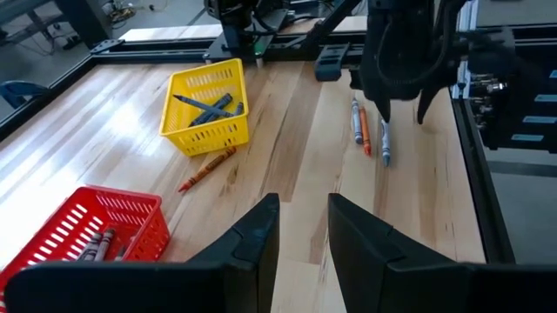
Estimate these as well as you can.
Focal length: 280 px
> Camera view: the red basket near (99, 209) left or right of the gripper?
left
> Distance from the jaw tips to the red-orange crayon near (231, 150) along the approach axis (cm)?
26.4 cm
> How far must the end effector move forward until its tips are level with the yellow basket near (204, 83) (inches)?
14.8 in
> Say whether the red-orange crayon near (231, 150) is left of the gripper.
yes
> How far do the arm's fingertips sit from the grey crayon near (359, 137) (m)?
0.266 m
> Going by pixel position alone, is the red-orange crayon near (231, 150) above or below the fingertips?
above
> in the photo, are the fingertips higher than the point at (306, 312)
yes
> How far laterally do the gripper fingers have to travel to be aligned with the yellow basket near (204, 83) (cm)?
13.6 cm left
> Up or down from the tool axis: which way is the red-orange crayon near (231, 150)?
down
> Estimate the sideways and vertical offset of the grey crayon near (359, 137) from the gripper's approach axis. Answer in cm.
8.8 cm right and 4.1 cm down
